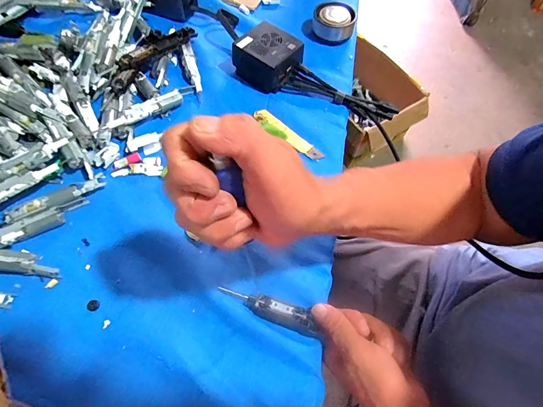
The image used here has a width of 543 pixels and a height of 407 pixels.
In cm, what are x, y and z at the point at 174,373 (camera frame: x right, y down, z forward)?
(-8.8, 15.4, 29.7)

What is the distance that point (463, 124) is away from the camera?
4.491ft

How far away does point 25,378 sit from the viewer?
11.38 inches

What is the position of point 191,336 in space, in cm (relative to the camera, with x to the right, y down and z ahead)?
(-7.7, 12.7, 31.3)

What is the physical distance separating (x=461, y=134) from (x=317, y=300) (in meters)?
1.32

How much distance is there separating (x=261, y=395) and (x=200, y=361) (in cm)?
6.3

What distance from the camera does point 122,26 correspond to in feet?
1.59

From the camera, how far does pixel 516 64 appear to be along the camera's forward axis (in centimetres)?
150.8

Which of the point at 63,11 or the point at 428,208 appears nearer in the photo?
the point at 428,208

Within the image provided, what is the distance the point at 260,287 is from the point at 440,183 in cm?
20.1

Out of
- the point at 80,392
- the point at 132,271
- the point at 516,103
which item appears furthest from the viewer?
the point at 516,103

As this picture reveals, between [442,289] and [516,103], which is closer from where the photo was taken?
[442,289]

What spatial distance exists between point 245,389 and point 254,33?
44.0cm

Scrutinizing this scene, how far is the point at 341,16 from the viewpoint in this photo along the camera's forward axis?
0.52m

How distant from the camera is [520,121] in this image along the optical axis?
1.39 m

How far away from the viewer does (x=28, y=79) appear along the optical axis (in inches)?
17.15

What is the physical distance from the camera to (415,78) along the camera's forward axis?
1.39m

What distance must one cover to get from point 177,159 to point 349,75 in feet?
1.32

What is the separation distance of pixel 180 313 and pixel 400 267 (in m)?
0.29

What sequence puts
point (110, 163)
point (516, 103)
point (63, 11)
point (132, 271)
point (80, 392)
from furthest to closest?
point (516, 103), point (63, 11), point (110, 163), point (132, 271), point (80, 392)

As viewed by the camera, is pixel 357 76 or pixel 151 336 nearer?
pixel 151 336

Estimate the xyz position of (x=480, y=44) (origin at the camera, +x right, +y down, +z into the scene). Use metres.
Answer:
(0.999, -0.759, 1.562)

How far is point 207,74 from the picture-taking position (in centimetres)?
47.6
